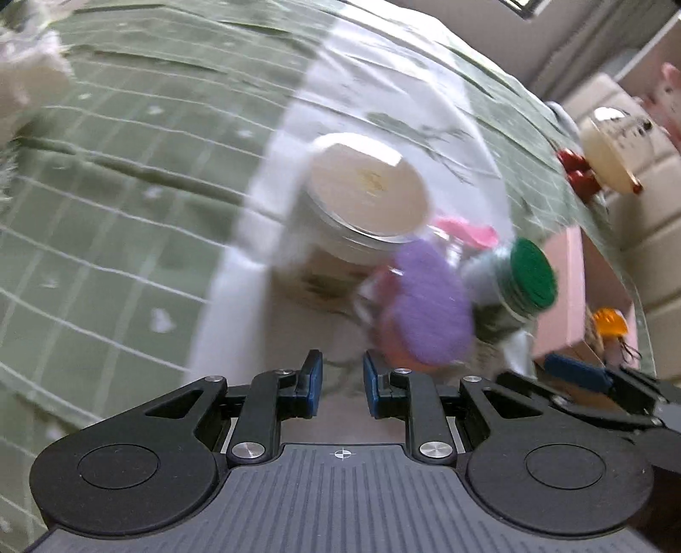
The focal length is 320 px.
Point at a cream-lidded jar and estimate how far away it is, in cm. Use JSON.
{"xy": [362, 202], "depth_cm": 15.2}
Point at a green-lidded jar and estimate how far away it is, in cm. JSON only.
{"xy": [509, 281], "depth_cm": 21.8}
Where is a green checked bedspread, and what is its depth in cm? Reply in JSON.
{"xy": [133, 185], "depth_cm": 20.5}
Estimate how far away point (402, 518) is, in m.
0.04
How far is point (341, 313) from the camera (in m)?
0.23
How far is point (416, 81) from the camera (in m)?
0.44
